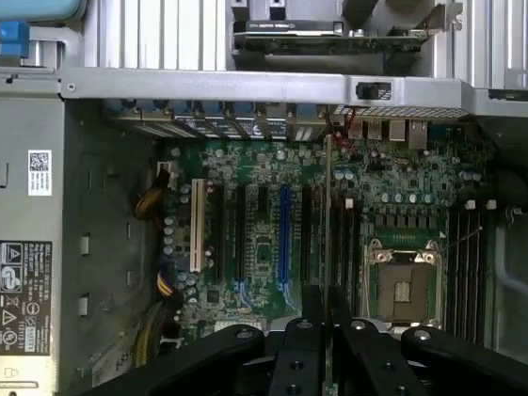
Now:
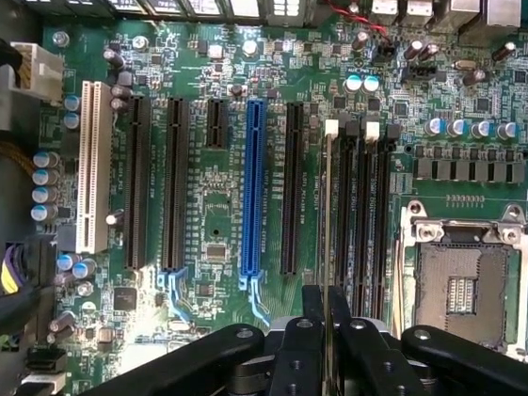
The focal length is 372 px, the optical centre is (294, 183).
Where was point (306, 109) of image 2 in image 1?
[313, 188]
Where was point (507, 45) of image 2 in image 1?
[424, 152]
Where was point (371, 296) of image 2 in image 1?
[350, 293]
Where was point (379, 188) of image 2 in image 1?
[355, 232]
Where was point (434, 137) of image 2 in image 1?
[385, 203]
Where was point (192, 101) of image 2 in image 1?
[248, 185]
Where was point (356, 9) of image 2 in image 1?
[339, 135]
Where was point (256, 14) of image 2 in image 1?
[284, 137]
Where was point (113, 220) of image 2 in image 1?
[209, 253]
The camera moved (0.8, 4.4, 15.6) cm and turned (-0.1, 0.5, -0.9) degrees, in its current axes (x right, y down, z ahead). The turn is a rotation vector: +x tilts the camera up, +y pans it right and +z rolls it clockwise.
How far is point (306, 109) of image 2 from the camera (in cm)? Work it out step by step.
Match in image 1: (313, 188)
Lens distortion: small
With the camera's turn undone = (313, 188) rotated by (0.1, -0.5, 0.9) degrees = (310, 188)
Disparity in y = 188 − 109 = 79 px
Pixels from centre = 188 − 183 = 5 px
Depth = (focal length × move down − pixels from centre × move ahead) ÷ disparity = (372 × 4.4 − 5 × 15.6) ÷ 79 = (1636.8 − 78) ÷ 79 = 1558.8 ÷ 79 = 19.7 cm
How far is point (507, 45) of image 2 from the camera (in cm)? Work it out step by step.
Match in image 1: (424, 152)
Lens distortion: small
With the camera's turn undone = (424, 152) rotated by (0.1, -0.5, 0.9) degrees = (421, 153)
Disparity in y = 153 − 45 = 108 px
Pixels from centre = 153 − 183 = -30 px
Depth = (focal length × move down − pixels from centre × move ahead) ÷ disparity = (372 × 4.4 − (-30) × 15.6) ÷ 108 = (1636.8 − (-468)) ÷ 108 = 2104.8 ÷ 108 = 19.5 cm
